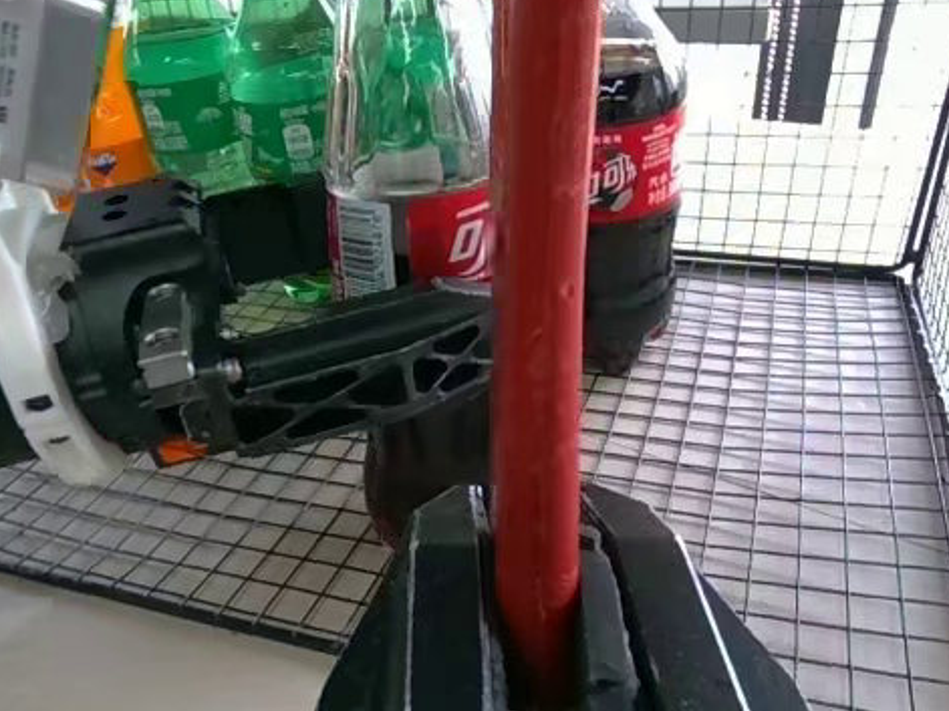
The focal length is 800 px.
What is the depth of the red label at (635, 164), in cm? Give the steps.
Actual span ~ 2.9 cm
Opposite edges: (634, 219), (637, 123)
Apparent span = sqrt((637 - 634)**2 + (219 - 123)**2) = 96 px
Depth = focal length * actual span / apparent span = 800 * 2.9 / 96 = 24.2 cm
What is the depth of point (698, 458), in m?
0.262
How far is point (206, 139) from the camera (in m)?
0.347
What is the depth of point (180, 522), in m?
0.258
